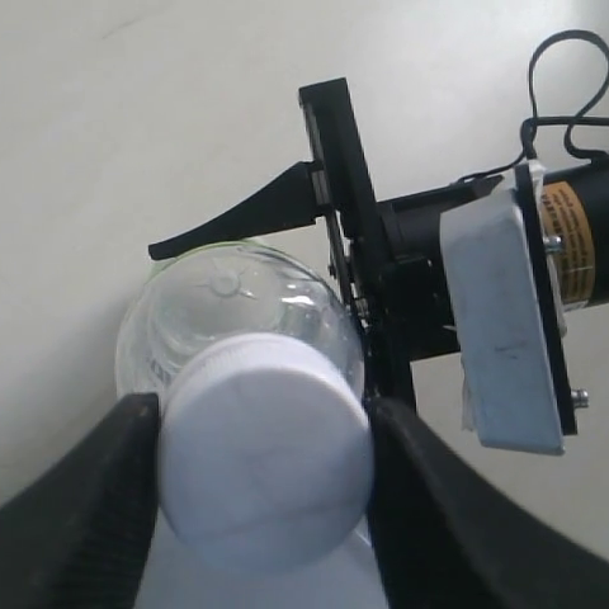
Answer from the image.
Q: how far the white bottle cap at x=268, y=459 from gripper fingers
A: Right now, the white bottle cap at x=268, y=459 is 0.8 in from the gripper tips.
